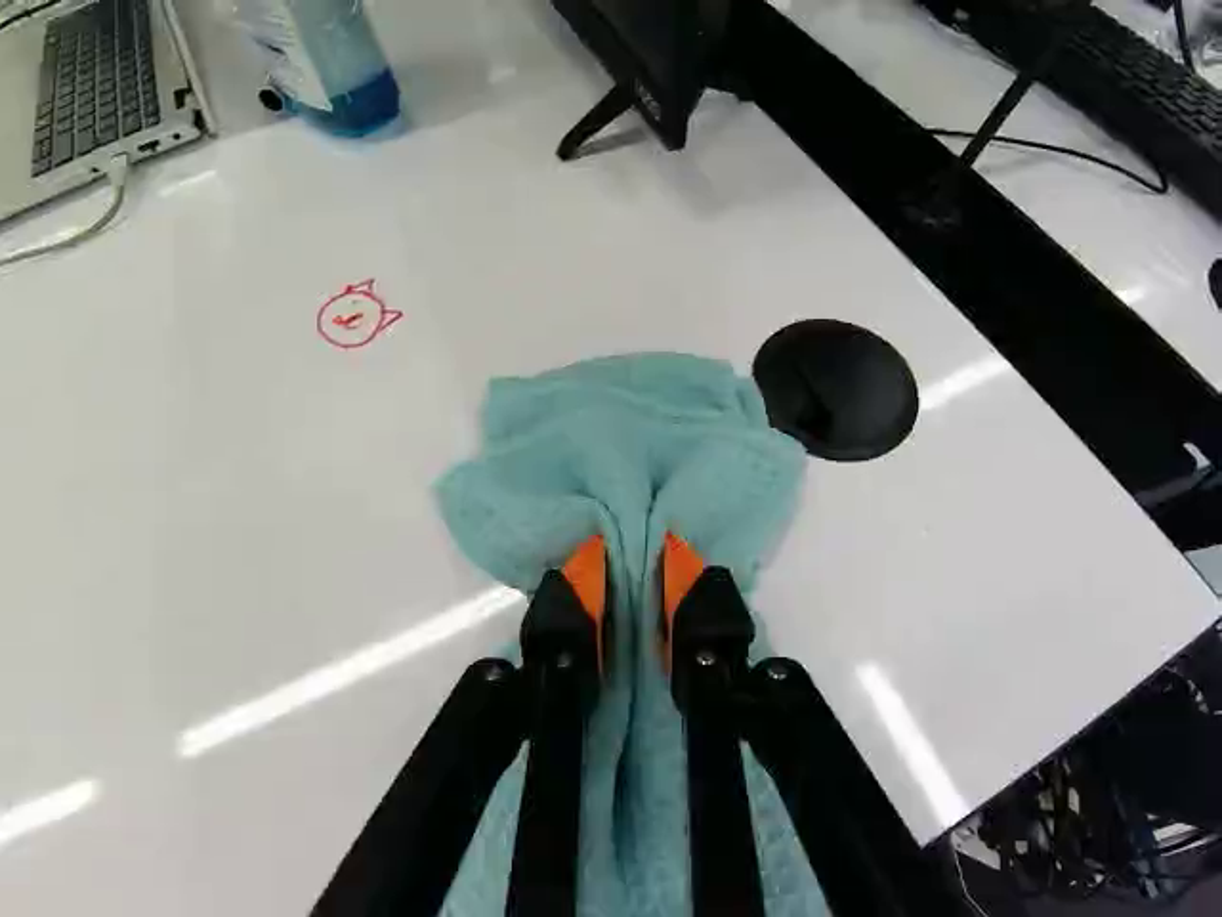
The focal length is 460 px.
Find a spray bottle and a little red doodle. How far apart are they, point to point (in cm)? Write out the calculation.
Spray bottle: at (340, 69), depth ≈ 29.4 cm
Little red doodle: at (352, 318), depth ≈ 27.2 cm
Offset across the image ≈ 17.6 cm
Depth offset = 29.4 - 27.2 = 2.2 cm
Straight-line distance = √(offset across the image² + depth offset²) = √(17.6² + 2.2²) = 17.7 cm
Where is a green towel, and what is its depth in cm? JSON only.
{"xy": [619, 417], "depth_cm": 22.9}
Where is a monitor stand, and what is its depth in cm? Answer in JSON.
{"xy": [659, 71], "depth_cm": 23.7}
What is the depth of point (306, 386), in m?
0.254
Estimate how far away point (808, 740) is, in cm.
10.4
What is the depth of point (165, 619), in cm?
20.9
